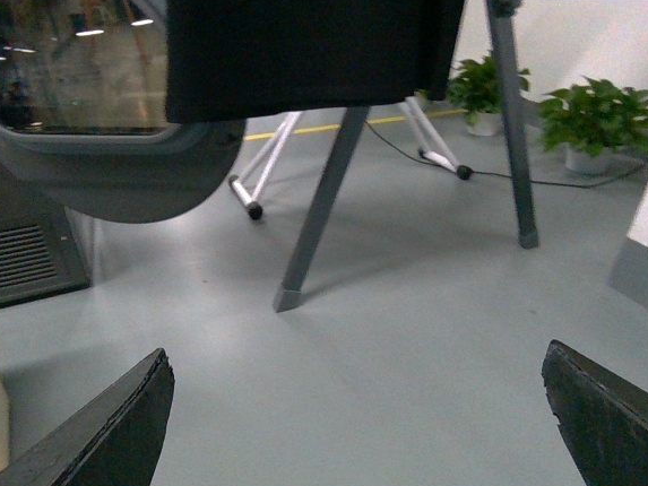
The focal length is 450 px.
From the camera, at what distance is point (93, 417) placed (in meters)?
0.074

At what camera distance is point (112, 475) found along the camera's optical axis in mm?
73

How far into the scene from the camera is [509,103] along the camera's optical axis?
1.002 m

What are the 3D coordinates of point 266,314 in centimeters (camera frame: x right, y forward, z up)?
(-12.4, 96.0, -15.4)

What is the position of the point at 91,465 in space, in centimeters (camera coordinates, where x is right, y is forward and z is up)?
(-3.6, 6.7, -3.4)

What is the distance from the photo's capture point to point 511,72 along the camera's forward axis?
96.9 cm

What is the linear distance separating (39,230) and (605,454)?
1128 mm

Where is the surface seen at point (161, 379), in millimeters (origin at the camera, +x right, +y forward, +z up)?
(-34, 92, -28)

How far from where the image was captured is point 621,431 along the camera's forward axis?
0.255 feet

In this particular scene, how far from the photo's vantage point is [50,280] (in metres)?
1.019

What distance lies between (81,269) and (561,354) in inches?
44.57

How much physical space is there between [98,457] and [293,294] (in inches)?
35.27

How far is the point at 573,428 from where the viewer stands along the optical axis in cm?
8.9

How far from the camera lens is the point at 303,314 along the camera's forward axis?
95.7 centimetres

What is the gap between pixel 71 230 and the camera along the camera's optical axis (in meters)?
1.005

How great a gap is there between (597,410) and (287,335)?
0.849 metres

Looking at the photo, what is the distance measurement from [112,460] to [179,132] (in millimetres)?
663
